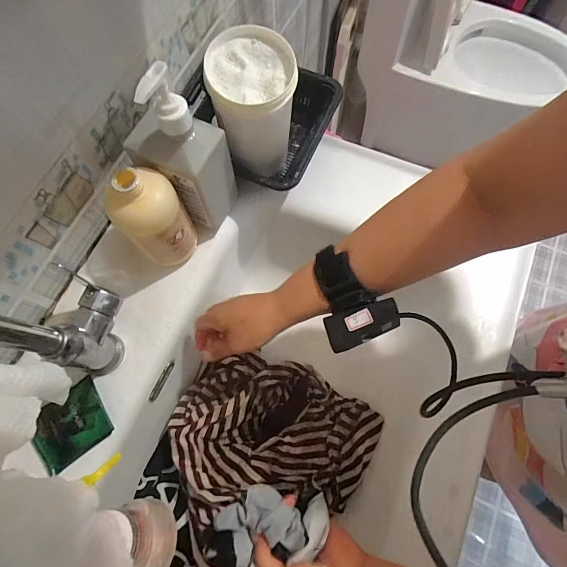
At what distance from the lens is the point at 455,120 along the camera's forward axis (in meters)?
1.129

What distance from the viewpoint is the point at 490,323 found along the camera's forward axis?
41.7 centimetres

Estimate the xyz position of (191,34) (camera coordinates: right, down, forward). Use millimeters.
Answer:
(-115, -310, 438)

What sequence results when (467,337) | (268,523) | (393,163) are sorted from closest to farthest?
1. (268,523)
2. (467,337)
3. (393,163)

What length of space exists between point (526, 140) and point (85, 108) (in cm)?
38.4

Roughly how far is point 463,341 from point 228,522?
1.042 ft

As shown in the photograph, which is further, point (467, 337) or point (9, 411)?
point (467, 337)

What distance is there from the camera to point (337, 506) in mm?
435

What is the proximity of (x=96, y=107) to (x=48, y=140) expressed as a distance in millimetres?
63

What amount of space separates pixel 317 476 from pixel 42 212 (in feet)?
1.427

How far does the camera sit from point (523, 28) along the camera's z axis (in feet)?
3.548

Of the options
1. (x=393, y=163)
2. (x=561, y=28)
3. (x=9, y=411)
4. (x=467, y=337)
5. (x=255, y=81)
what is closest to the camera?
(x=9, y=411)

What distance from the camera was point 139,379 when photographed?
0.415 m

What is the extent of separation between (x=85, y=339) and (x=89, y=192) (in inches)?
6.27

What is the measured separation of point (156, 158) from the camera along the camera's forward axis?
0.350m

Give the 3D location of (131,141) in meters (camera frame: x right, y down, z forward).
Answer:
(-0.154, -0.144, 0.356)

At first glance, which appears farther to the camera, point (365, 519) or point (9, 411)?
point (365, 519)

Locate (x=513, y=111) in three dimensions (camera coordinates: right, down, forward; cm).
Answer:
(66.6, -49.7, 101.6)

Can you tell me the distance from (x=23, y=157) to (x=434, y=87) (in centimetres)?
109.5

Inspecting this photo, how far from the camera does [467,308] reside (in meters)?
0.432

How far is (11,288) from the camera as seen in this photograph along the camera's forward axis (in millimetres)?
344

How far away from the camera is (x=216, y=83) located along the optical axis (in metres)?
0.354

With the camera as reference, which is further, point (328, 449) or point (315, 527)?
point (328, 449)
